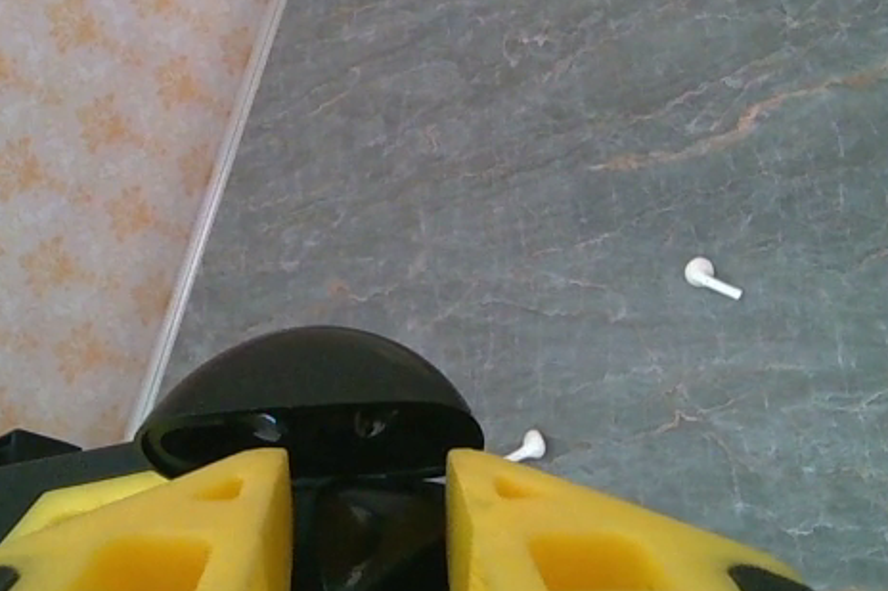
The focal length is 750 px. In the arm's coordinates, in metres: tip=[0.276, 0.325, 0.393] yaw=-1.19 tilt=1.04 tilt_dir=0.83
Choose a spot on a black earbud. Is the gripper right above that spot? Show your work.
Black earbud: at (358, 565)
Going straight down, the gripper lands at: (407, 489)
Gap right in the picture ≈ -0.006 m
Gap up in the picture ≈ -0.009 m
Picture right, in the arm's axes = (cos(yaw), sin(yaw)) = (cos(-1.19), sin(-1.19)) = (0.372, -0.928)
Picture up, in the arm's axes = (-sin(yaw), cos(yaw)) = (0.928, 0.372)
Move = gap right * picture right + gap up * picture up = -0.006 * (0.372, -0.928) + (-0.009) * (0.928, 0.372) = (-0.011, 0.002) m
New position = tip + move = (0.276, 0.325) + (-0.011, 0.002) = (0.265, 0.327) m
Distance to move = sqrt((-0.011)^2 + 0.002^2) = 0.011 m
Lined up (within 0.02 m)? 0.011 < 0.02, so yes
